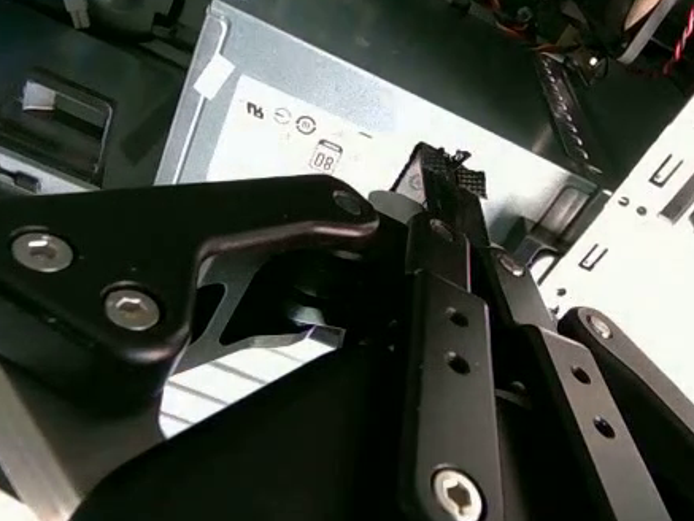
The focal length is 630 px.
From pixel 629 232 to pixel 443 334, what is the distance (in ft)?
0.456

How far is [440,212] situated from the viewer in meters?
0.137

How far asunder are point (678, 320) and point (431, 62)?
0.309 metres

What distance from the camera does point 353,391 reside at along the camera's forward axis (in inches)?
3.27

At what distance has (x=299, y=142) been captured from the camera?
0.213 m

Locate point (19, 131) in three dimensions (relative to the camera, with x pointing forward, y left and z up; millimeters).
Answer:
(223, 112, 45)

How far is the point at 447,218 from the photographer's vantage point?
5.33 inches

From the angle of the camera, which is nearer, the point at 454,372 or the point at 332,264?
the point at 454,372

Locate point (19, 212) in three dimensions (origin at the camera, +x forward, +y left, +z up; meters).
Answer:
(0.080, 0.040, 0.006)

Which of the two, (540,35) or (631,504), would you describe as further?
(540,35)

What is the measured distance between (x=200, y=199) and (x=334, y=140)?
0.390ft

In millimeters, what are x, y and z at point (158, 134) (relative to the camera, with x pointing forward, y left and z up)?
(302, 89, 60)

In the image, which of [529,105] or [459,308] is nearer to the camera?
[459,308]

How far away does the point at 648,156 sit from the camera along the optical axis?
0.598 feet

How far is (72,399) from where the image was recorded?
73mm

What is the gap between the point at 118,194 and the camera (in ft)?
0.297

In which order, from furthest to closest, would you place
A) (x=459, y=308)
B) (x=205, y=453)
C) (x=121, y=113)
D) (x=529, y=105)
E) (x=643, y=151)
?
(x=121, y=113), (x=529, y=105), (x=643, y=151), (x=459, y=308), (x=205, y=453)

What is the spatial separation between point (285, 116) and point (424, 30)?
87 millimetres

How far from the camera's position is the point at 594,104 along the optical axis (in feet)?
0.872

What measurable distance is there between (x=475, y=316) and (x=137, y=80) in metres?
0.294

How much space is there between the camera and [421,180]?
14.8 cm

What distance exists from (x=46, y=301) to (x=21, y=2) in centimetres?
33.8

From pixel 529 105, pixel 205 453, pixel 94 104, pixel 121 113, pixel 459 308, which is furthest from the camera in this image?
pixel 121 113
